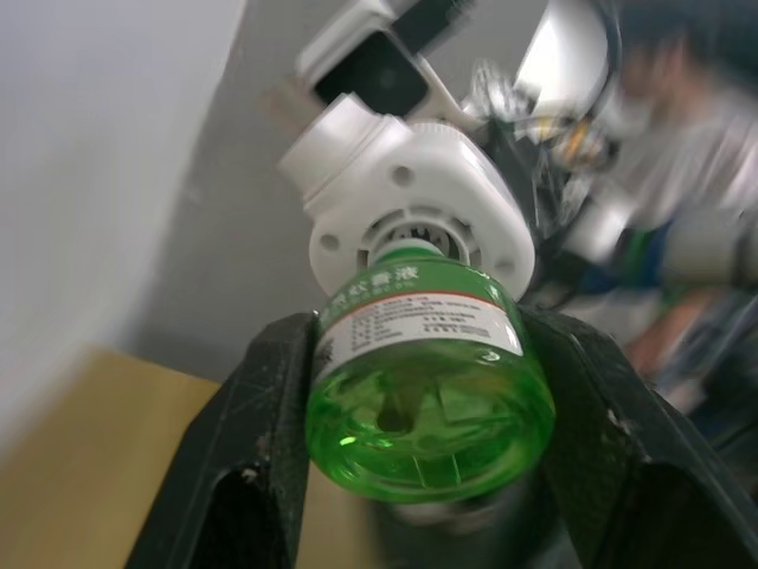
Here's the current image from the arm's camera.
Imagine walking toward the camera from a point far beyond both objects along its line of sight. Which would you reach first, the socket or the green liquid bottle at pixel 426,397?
The socket.
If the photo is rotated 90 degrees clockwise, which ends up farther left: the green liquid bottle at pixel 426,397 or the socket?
The green liquid bottle.
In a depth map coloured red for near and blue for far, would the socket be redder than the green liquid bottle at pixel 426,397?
No.
